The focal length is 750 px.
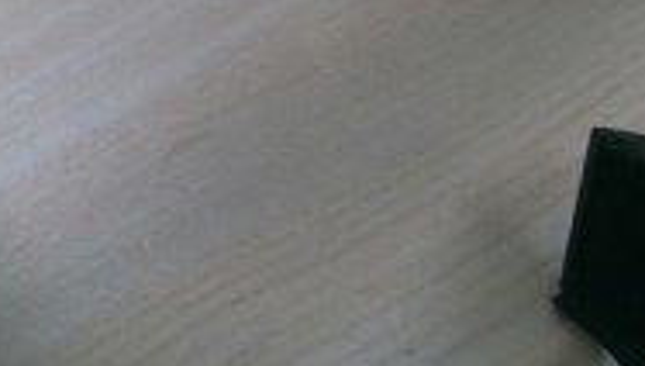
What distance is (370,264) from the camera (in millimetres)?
109

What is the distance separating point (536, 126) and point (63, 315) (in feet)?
0.25

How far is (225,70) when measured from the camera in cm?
11.6

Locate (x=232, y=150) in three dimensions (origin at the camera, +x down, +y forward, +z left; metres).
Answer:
(-0.005, 0.111, 0.014)

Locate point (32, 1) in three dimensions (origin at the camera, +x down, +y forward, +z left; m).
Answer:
(-0.029, 0.114, 0.047)

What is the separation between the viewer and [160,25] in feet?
0.38

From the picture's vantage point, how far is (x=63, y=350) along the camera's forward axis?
96mm

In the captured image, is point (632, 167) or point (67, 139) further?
point (67, 139)

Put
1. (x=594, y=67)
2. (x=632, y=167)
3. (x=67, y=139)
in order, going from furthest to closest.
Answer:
1. (x=594, y=67)
2. (x=67, y=139)
3. (x=632, y=167)

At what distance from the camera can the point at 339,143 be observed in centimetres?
11.5

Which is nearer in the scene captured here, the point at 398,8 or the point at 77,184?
the point at 77,184

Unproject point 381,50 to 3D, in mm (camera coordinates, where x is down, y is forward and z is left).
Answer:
(-21, 122, -9)

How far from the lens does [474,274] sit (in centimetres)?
11.1

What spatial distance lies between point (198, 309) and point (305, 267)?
0.02 meters

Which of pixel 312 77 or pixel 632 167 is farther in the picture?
pixel 312 77

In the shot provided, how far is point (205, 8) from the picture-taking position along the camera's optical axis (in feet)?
0.39

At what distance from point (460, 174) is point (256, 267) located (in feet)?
0.11

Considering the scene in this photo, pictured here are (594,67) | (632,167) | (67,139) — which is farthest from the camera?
(594,67)

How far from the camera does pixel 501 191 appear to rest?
11.7cm

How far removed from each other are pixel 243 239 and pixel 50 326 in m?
0.03

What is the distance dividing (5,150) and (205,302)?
0.121 ft

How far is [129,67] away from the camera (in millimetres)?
113
